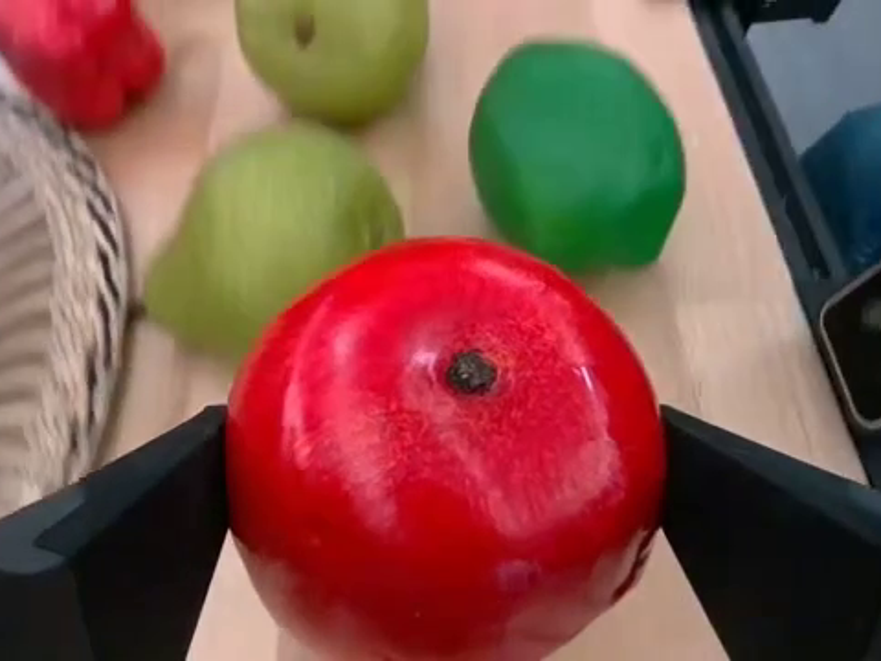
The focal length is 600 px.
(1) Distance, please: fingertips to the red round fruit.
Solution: My estimate: 1.2 inches.
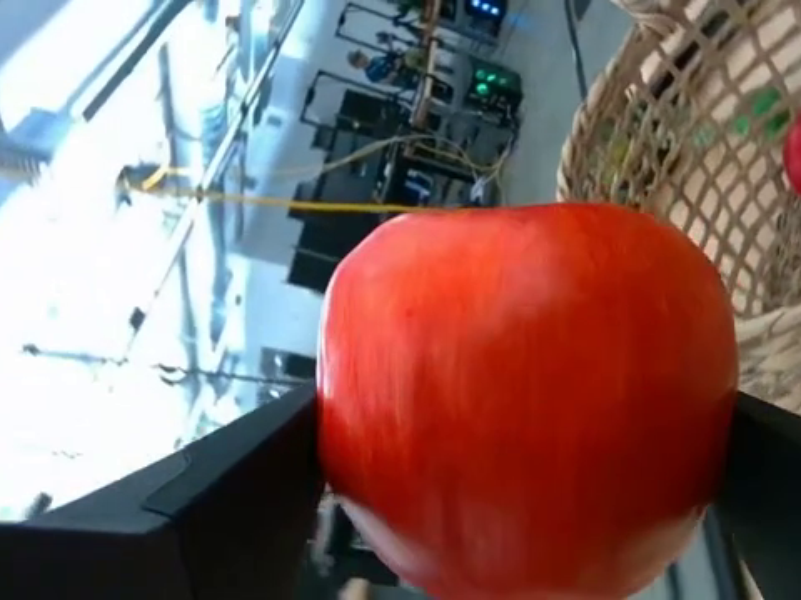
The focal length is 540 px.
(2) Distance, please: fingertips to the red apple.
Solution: My estimate: 1.6 inches.
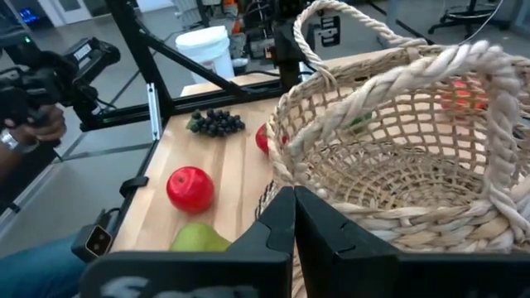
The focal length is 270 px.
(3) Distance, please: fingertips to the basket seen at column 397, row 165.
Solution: My estimate: 16.3 inches.
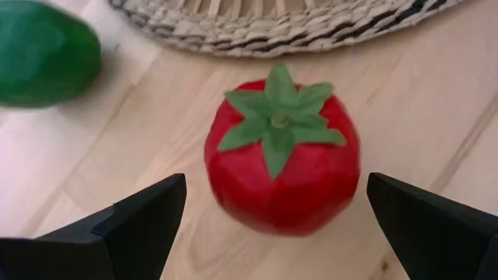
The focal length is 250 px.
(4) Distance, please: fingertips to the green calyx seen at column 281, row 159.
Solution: My estimate: 1.1 inches.
